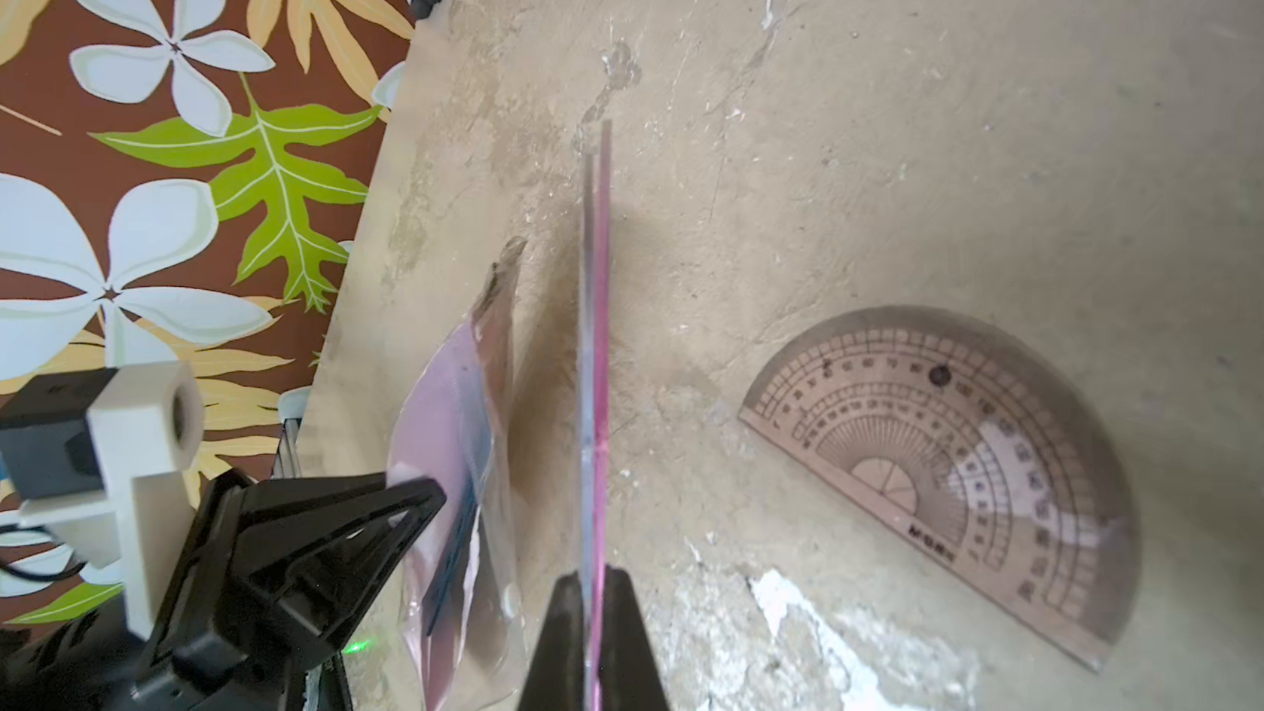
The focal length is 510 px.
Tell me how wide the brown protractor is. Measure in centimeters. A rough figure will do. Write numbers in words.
Five centimetres
